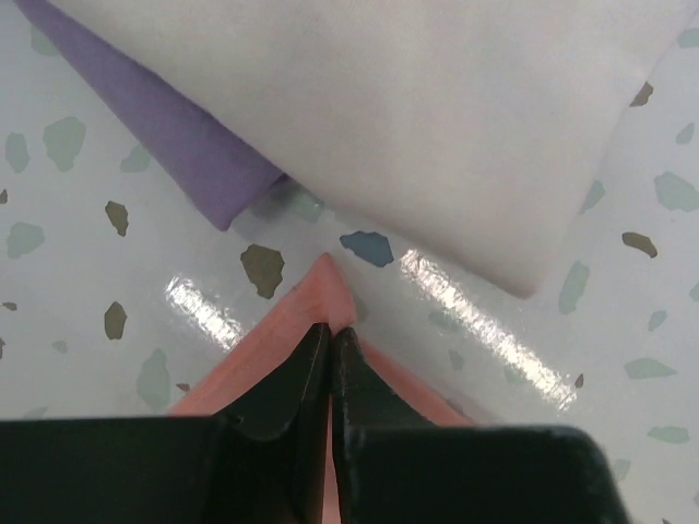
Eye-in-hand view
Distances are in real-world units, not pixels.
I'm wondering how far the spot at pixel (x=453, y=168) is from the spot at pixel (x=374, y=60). I'd say 3.0 centimetres.
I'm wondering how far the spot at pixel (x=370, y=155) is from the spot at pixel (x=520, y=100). I'd say 3.8 centimetres.
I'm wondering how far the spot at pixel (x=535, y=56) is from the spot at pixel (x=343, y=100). I'd say 4.7 centimetres.
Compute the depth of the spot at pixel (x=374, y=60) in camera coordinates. Depth: 8.7 centimetres.
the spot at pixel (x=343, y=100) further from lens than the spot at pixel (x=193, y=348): no
